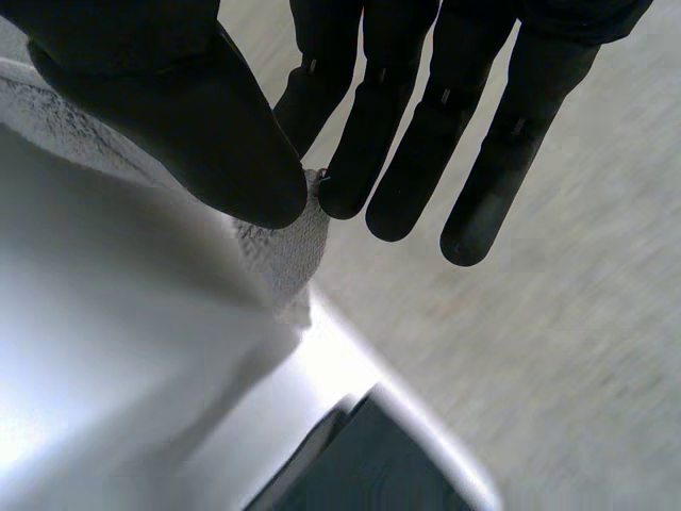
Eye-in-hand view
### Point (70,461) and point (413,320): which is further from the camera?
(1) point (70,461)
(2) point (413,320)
2

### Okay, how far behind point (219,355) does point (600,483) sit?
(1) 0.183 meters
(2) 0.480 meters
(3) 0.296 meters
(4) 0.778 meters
1

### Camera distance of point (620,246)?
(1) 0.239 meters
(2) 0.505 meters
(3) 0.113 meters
2

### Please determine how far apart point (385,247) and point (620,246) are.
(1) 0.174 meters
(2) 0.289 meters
2

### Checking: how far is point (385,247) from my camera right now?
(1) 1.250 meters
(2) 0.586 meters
2

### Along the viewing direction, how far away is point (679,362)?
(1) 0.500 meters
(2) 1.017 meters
1

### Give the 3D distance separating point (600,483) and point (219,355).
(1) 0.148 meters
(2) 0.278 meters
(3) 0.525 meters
3

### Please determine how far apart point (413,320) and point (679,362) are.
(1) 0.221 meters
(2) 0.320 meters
2

